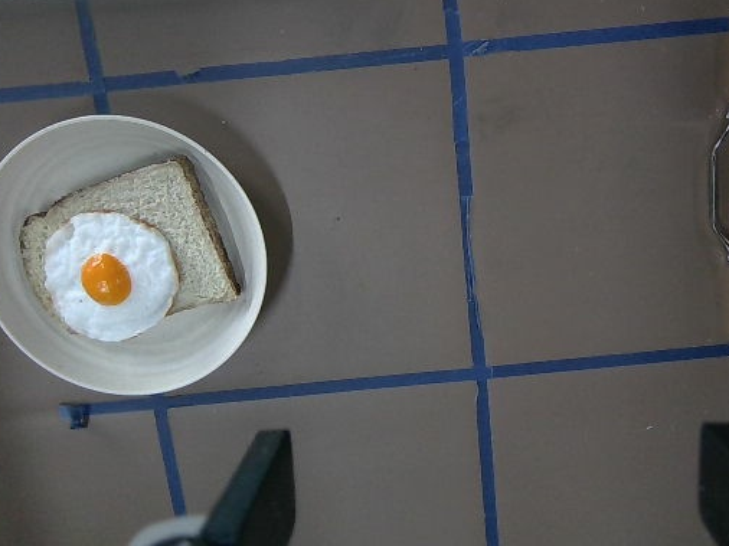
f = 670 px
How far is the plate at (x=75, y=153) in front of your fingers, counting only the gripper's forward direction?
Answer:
0.298 m in the pointing direction.
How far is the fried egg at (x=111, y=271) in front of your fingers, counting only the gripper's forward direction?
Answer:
0.291 m in the pointing direction.
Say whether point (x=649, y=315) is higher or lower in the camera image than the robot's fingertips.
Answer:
Point (x=649, y=315) is higher in the camera image.
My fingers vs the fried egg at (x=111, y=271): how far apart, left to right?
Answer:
0.236 m left, more or less.
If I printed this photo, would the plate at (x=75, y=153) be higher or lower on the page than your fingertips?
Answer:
The plate at (x=75, y=153) is higher in the photo.
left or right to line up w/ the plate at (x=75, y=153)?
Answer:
Should be left.
